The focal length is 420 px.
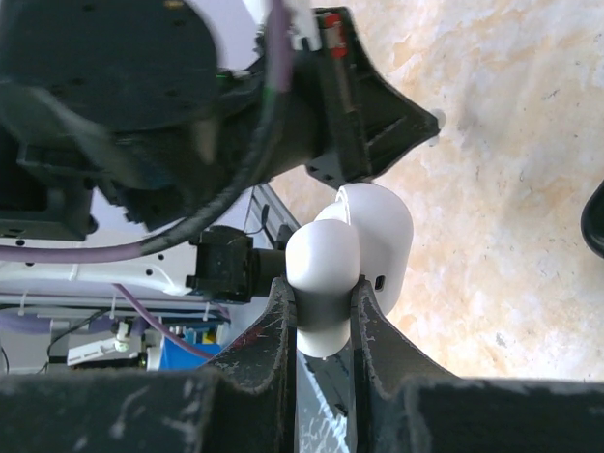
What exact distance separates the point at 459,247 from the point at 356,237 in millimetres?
195

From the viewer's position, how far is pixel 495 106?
0.927ft

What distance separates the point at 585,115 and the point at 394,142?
0.364 ft

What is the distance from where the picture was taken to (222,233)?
50.3 cm

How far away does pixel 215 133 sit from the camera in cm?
17.4

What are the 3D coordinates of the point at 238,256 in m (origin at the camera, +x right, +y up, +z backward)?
(-0.073, -0.035, -0.501)

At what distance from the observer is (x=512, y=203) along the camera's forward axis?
0.261m

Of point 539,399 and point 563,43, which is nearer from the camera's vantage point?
point 539,399

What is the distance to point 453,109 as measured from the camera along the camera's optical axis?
0.324 meters

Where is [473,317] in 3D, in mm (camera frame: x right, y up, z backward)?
(120, -63, -281)

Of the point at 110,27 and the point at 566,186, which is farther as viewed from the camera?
the point at 566,186

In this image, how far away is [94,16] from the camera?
0.450ft

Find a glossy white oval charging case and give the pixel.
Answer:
(366, 241)

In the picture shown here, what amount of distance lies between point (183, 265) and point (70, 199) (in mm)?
275

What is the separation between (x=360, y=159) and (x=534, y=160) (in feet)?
0.366

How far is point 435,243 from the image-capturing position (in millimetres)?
326

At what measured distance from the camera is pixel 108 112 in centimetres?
13.2
